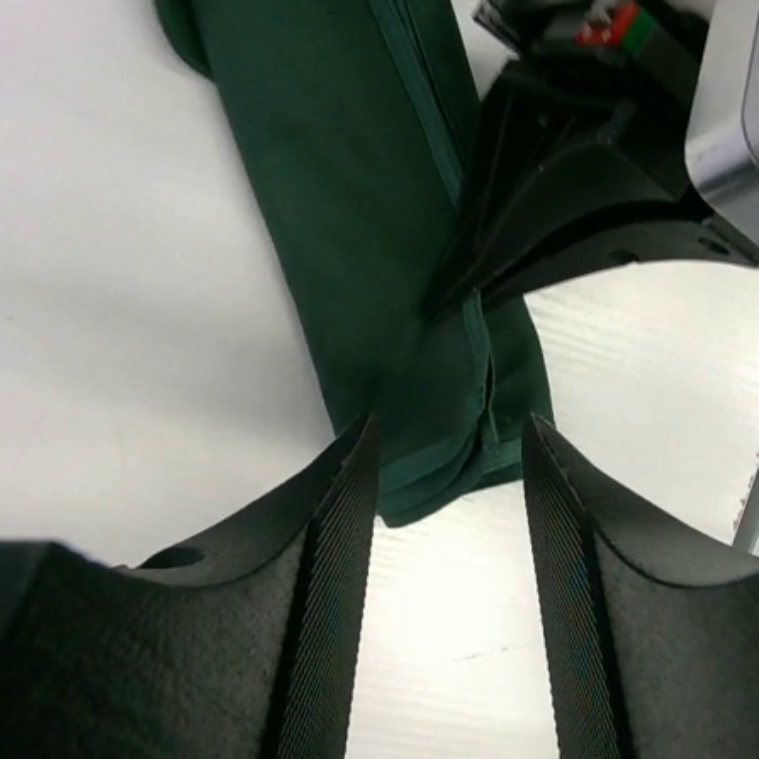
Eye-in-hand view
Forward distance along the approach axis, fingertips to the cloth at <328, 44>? 151 millimeters or so.
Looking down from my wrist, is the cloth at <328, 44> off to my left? Yep
